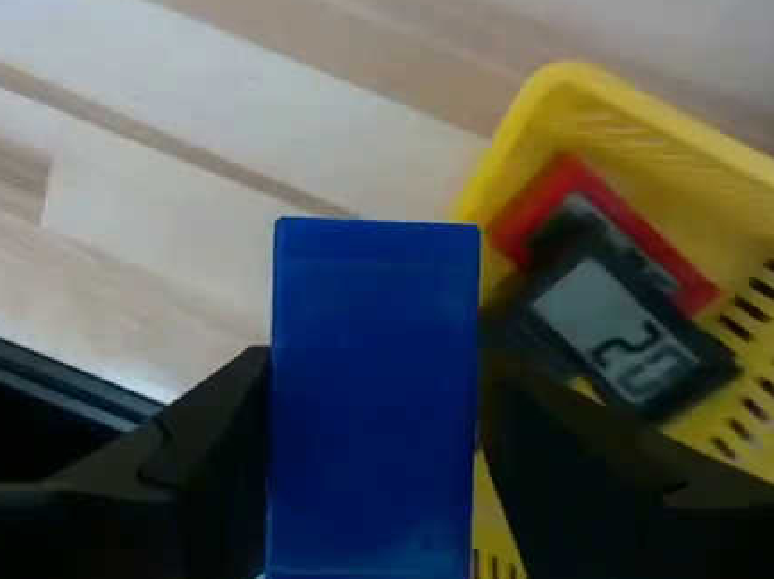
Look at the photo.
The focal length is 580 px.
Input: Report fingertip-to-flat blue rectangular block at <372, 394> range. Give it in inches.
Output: 0.7
